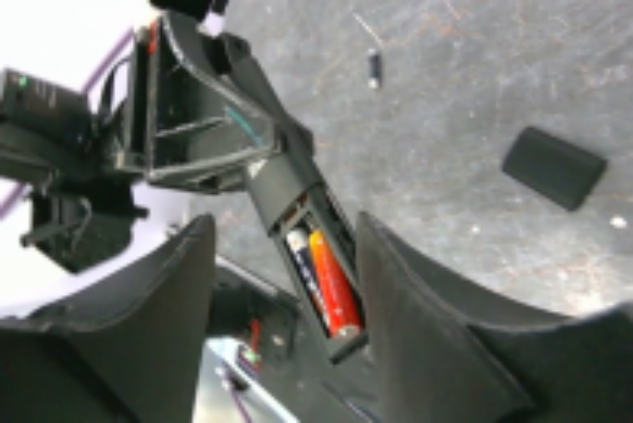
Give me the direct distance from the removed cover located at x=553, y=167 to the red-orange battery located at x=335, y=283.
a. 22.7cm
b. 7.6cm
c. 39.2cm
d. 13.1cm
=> a. 22.7cm
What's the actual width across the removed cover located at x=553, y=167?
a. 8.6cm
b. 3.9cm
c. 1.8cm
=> b. 3.9cm
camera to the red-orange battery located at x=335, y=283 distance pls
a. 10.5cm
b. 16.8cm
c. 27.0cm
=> b. 16.8cm
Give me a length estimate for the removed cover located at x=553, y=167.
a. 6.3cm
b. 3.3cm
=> a. 6.3cm
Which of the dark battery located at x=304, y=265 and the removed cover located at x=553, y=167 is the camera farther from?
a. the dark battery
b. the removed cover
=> b. the removed cover
